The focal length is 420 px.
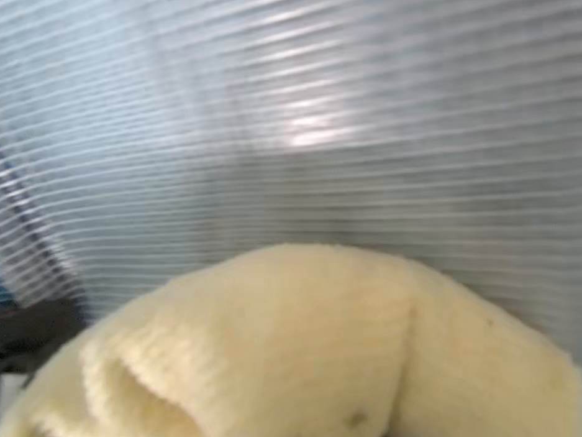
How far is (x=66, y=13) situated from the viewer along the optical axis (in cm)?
8.4

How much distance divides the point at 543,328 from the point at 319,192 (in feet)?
0.161

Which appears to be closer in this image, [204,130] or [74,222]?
[204,130]

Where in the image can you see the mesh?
(437, 26)

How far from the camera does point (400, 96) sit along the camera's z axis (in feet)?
0.222

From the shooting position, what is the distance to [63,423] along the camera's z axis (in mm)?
85

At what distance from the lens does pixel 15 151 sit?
0.112 meters

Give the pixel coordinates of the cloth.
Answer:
(309,349)

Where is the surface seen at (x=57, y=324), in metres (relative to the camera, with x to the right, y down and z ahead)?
(-0.070, 0.029, 0.135)

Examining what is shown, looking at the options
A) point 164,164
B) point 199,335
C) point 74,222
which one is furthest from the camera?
point 74,222

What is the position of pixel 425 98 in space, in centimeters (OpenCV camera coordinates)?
(2.2, -1.9, 6.6)

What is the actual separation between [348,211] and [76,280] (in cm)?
9.1

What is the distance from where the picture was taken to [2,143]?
113 mm

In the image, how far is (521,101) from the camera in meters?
0.061

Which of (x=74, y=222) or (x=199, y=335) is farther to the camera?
(x=74, y=222)

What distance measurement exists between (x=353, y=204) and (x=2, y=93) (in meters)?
0.088

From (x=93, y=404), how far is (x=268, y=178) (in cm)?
5.0

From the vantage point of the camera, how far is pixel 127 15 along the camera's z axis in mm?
80

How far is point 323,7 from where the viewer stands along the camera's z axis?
65 mm
